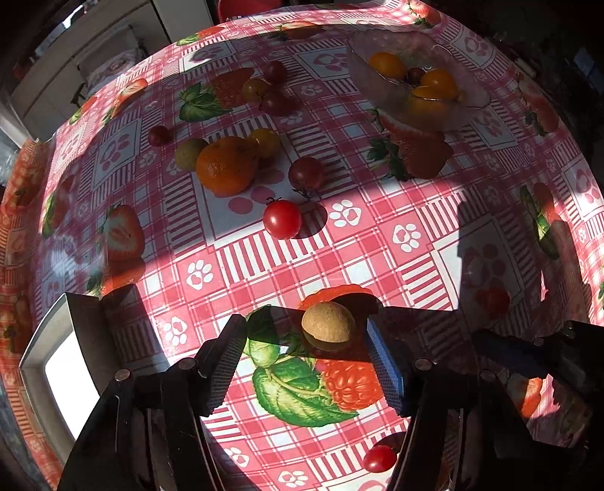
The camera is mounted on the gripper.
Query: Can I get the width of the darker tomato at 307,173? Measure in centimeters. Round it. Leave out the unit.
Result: 2
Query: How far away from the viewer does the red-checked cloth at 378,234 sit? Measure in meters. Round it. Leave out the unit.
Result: 0.14
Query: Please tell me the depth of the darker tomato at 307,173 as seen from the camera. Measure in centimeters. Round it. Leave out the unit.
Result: 13
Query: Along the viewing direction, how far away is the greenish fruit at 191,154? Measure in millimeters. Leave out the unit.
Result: 133
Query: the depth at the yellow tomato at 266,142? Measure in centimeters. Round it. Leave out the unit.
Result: 14
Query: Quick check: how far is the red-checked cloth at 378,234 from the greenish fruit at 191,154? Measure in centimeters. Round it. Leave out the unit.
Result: 13
